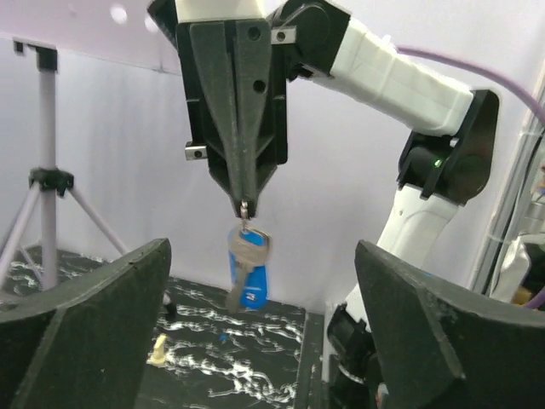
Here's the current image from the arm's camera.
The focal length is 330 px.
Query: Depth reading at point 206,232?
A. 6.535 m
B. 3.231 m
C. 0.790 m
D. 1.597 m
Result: C
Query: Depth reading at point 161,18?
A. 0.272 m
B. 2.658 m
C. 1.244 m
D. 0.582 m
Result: A
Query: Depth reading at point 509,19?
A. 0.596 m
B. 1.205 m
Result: A
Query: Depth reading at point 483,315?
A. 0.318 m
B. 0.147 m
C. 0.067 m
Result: C
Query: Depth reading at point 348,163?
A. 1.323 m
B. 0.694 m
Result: B
